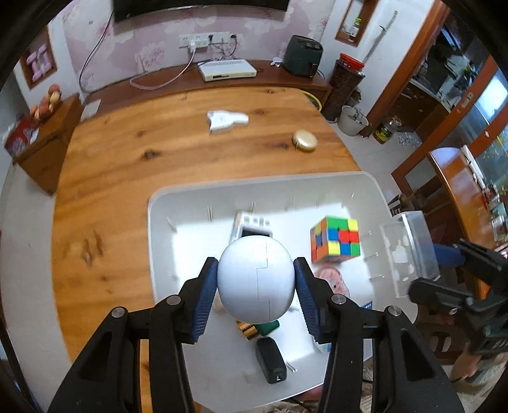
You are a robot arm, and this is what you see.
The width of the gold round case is 5.4 centimeters.
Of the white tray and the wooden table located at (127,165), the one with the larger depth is the wooden table.
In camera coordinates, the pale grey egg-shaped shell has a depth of 10.0 centimeters.
